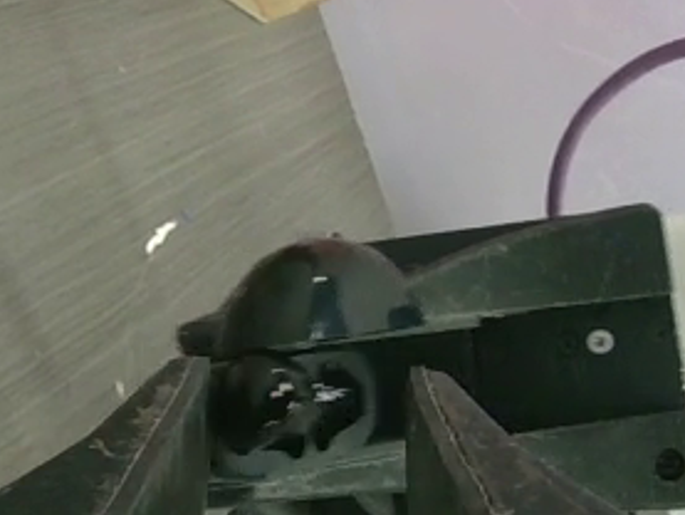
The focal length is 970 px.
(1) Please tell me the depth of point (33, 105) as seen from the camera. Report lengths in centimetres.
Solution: 45.7
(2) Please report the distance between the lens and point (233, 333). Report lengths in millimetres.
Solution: 156
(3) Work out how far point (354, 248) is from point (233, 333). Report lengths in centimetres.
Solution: 2.6
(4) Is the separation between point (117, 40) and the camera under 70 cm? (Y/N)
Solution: Y.
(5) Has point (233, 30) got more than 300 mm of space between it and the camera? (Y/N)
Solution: Y.
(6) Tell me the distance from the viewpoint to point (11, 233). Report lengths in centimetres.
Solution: 43.1
